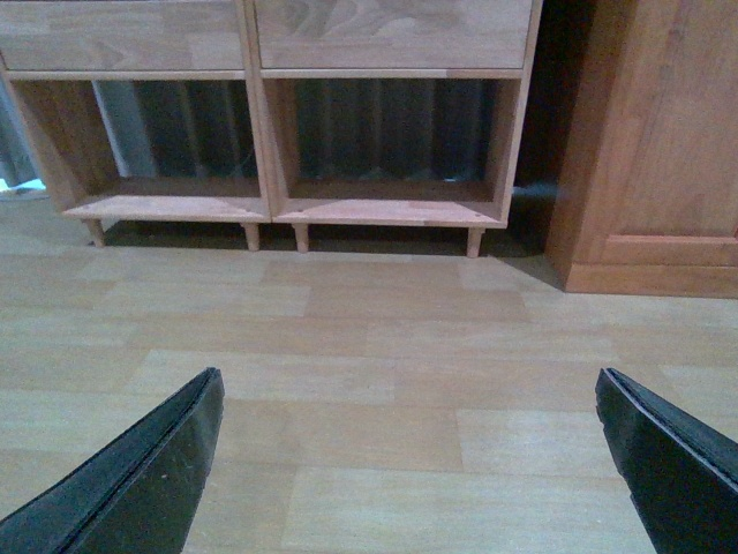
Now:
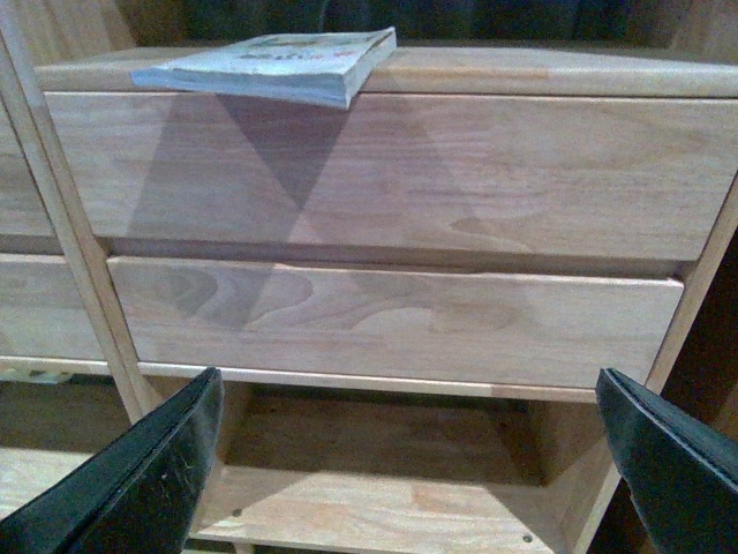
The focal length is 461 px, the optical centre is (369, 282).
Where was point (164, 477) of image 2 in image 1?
on the gripper
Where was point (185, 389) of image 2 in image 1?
on the gripper
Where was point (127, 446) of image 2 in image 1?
on the gripper
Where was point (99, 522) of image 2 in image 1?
on the gripper
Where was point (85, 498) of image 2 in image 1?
on the gripper
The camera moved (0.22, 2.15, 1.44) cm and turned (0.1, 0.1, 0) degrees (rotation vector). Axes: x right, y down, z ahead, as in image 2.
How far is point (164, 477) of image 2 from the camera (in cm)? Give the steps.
Match in image 1: it moves with the camera, so can't triangulate
Estimated depth ≈ 7.7 cm
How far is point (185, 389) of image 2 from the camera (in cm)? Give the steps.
Match in image 1: it moves with the camera, so can't triangulate
Estimated depth ≈ 9.0 cm
